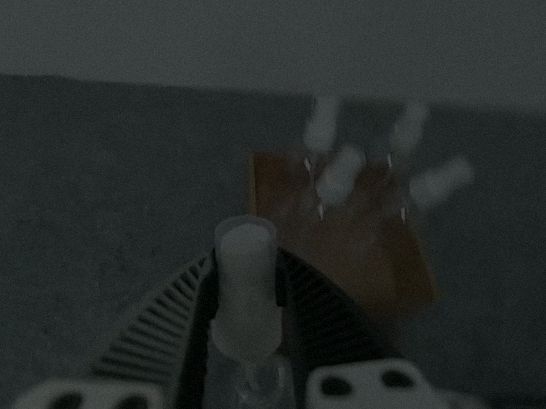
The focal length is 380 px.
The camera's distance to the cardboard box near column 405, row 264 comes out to 16 inches.
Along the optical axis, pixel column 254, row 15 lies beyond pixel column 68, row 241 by 4 inches.
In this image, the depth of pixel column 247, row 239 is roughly 5 inches.
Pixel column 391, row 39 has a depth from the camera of 20 inches.
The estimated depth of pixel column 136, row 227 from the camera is 15 inches.
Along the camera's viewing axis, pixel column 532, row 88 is 23 inches out.
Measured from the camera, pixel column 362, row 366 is 3 inches away.
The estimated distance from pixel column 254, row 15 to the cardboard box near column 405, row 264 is 14 inches.
